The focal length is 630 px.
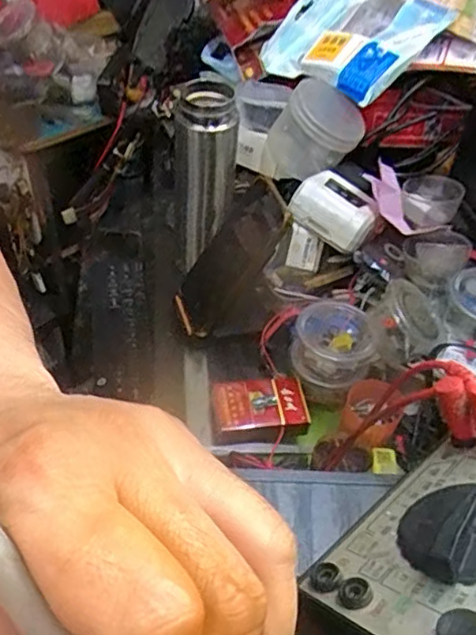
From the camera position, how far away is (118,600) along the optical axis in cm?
11.4

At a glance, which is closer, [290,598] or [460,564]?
[290,598]

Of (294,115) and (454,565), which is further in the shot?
(294,115)

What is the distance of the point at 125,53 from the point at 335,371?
735mm

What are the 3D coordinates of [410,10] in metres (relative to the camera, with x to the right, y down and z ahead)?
(0.189, -0.336, 0.746)

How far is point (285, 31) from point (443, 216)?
281 millimetres

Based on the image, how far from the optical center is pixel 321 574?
0.692 feet

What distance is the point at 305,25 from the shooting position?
2.514 ft

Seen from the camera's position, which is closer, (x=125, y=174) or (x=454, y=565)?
(x=454, y=565)

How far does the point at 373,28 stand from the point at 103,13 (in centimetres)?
52.3

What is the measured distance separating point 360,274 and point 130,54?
625 mm

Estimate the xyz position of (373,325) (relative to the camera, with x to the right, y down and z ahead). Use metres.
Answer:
(0.132, 0.009, 0.624)

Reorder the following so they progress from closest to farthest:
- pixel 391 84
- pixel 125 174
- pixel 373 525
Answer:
pixel 373 525
pixel 391 84
pixel 125 174

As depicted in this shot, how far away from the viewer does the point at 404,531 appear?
0.717 feet

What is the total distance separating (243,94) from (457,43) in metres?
0.23

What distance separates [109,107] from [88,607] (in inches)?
41.26

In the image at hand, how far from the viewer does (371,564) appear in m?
0.21

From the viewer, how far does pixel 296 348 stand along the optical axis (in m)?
0.61

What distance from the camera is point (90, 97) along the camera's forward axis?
1.03 metres

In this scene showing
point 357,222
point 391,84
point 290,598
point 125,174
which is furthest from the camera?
point 125,174

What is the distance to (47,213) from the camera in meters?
1.03

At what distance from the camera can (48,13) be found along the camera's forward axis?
107.1 centimetres

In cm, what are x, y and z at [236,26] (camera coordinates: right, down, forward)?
(-0.4, -36.2, 83.4)
